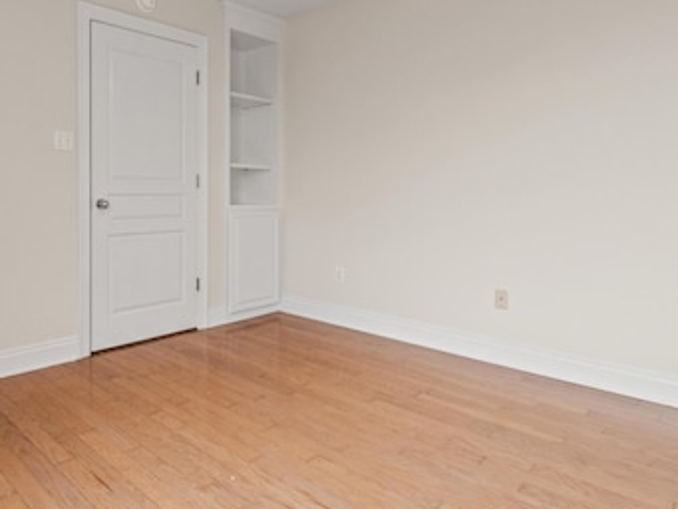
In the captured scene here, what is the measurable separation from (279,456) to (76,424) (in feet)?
2.93

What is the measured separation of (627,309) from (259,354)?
1.95 meters

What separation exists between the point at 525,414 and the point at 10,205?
2765 millimetres

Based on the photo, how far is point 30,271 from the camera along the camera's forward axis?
2.49 m

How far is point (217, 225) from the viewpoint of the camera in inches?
141

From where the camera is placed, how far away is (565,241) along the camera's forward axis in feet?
9.78

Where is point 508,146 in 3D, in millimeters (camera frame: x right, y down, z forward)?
(941, -659, 3084)

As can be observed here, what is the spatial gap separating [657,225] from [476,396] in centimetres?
120

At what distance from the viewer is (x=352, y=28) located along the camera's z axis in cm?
358

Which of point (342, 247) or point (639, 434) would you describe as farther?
point (342, 247)

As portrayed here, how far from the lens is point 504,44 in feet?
9.93

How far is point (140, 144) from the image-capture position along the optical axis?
9.73 ft

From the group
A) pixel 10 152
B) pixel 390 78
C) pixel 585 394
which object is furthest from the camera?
pixel 390 78

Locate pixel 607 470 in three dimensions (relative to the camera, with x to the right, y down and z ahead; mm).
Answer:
(924, 756, 2131)

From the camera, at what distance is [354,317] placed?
3813 mm

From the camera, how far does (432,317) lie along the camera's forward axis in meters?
3.47

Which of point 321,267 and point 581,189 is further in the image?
point 321,267

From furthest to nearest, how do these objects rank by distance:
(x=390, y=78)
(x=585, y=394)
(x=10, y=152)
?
(x=390, y=78) > (x=585, y=394) > (x=10, y=152)

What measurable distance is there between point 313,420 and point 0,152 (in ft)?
6.86

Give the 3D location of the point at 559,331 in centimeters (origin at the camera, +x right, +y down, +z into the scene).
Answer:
(114, 38, 305)

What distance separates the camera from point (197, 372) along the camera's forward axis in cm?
272

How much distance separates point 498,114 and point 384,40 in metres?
0.97

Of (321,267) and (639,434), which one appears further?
(321,267)
